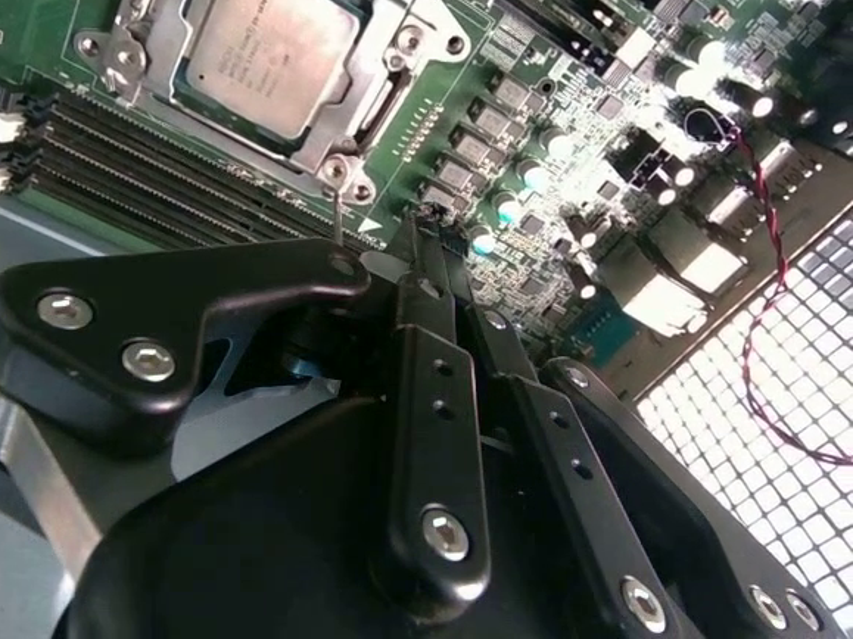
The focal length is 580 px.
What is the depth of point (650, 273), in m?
0.189
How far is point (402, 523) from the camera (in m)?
0.062
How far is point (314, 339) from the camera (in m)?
0.108
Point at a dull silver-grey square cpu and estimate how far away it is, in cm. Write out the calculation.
Pixel: (273, 50)
Edges: (208, 12), (345, 89)
Span in the image = √((345 − 208)² + (89 − 12)²) = 157 px
Real span ≈ 4.4 cm
Distance from the camera = focal length × real span / span in the image = 580 × 4.4 / 157 = 16.3 cm
